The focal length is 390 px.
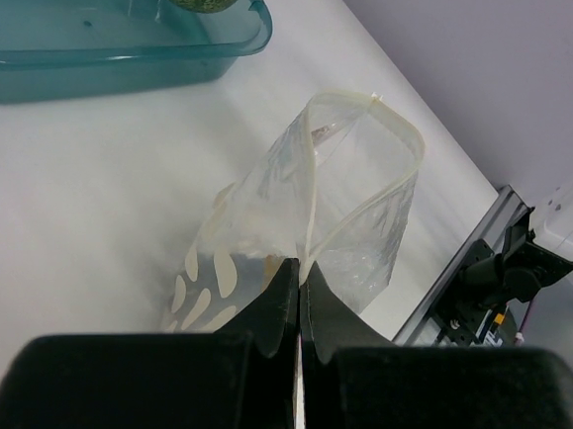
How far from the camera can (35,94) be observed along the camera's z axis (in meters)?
0.354

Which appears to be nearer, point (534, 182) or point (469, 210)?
point (469, 210)

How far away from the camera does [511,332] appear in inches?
21.59

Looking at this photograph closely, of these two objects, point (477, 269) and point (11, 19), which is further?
point (477, 269)

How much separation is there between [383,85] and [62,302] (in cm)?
60.5

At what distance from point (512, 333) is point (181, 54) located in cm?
56.7

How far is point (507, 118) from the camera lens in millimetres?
698

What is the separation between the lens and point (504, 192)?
73.6cm

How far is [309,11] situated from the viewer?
0.686 metres

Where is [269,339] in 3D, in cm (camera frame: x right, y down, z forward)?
(-0.3, 2.4, 7.5)

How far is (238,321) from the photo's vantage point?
0.087 m

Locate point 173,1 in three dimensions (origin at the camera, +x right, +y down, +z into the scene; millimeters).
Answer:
(-119, -224, 409)

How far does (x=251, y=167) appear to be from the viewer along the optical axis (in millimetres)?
460

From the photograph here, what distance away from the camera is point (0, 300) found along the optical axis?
0.944ft

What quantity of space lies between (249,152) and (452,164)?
0.409m

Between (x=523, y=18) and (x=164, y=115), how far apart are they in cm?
59.4

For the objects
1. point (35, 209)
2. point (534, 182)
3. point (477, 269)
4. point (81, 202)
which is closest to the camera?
point (35, 209)

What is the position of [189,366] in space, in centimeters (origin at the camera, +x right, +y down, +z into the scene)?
(-0.8, 1.3, 3.2)

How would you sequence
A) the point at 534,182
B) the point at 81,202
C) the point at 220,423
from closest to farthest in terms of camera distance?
the point at 220,423
the point at 81,202
the point at 534,182

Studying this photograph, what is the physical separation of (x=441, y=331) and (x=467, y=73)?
1.597ft

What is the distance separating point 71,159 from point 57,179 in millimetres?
25

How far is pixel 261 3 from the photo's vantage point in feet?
1.570

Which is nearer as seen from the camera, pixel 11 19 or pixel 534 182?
pixel 11 19
